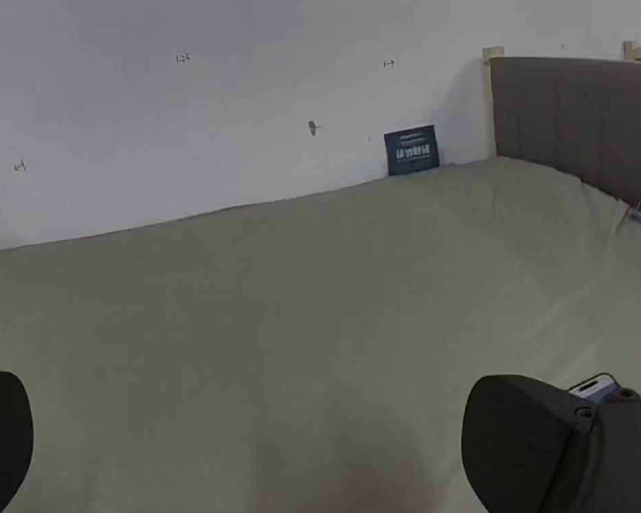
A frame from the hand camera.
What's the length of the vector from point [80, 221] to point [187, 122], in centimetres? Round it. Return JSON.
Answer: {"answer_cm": 51}
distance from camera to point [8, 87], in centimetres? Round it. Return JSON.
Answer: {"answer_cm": 87}
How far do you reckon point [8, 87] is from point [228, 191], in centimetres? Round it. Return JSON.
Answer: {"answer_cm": 82}
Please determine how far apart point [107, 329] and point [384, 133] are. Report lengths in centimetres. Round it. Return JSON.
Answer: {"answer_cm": 96}
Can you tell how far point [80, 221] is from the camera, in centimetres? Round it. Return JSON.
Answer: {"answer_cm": 112}
